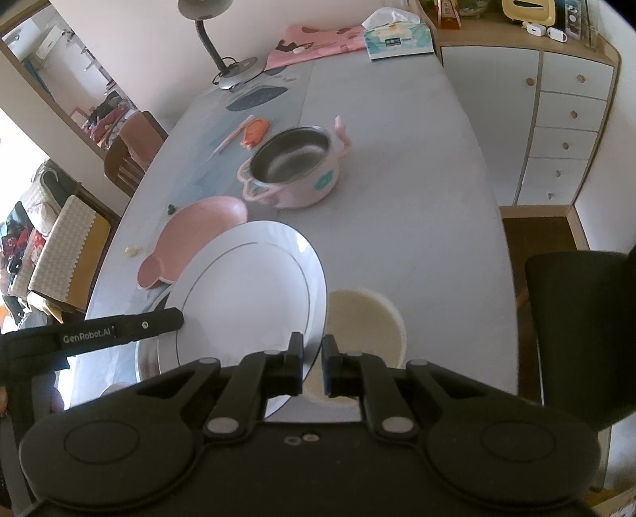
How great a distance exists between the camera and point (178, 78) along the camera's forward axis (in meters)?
0.96

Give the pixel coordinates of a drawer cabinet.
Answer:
[564, 119]

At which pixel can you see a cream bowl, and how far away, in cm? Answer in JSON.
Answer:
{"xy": [364, 322], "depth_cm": 29.1}

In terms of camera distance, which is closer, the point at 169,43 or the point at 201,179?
the point at 201,179

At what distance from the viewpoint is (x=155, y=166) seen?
2.300ft

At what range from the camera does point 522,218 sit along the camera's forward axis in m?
1.02

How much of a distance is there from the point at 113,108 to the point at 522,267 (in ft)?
14.45

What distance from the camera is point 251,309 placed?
18.6cm

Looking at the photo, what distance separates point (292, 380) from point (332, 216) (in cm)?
32.9

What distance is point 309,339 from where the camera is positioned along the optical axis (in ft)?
0.47

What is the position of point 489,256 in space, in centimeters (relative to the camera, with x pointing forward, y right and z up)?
(29.7, 20.4, 1.7)

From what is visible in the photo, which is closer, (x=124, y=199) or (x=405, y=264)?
(x=405, y=264)

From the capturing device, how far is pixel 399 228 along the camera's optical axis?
0.36 m

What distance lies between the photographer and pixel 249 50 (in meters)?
0.86

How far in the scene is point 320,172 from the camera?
36.3 cm

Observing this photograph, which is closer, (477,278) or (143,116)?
(477,278)

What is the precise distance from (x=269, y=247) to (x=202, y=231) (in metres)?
0.33

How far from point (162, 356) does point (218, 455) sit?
6.78 inches

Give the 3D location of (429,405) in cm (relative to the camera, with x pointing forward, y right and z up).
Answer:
(6.5, 3.0, -3.4)
